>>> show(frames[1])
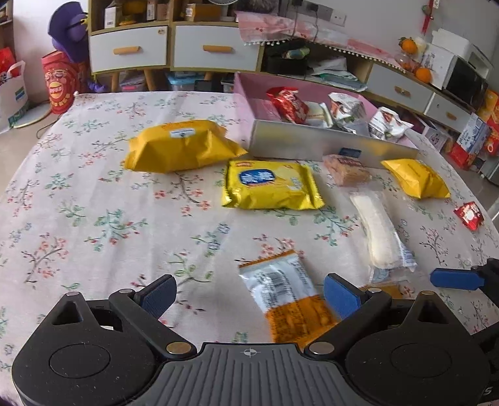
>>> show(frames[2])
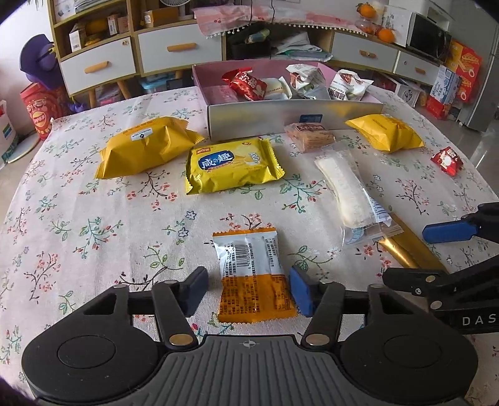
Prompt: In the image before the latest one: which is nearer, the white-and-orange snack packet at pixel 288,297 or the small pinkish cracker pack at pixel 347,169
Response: The closer one is the white-and-orange snack packet.

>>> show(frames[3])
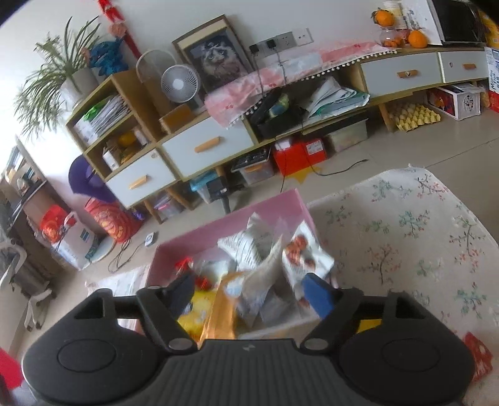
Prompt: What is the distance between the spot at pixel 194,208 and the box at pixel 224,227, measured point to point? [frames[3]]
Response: Roughly 0.89 m in a straight line.

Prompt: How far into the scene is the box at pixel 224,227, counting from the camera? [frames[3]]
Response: 0.36 m.

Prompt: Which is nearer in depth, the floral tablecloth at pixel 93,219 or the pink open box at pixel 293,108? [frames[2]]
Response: The floral tablecloth, it seems.

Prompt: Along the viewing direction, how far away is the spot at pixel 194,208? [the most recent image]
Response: It's about 1.20 m away.

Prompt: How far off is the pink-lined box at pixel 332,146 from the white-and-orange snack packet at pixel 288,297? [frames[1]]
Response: About 0.19 m, straight-line.

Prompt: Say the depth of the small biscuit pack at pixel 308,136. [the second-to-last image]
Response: It's 0.24 m away.

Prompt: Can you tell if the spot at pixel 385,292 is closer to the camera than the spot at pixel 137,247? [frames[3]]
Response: yep

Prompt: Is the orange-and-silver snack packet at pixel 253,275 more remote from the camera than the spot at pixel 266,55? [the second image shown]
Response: nope

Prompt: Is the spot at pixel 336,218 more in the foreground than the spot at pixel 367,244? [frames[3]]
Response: nope

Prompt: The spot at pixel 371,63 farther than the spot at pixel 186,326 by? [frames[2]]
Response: About 0.90 m.

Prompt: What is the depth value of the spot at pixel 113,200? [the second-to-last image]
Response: Maybe 0.21 m.

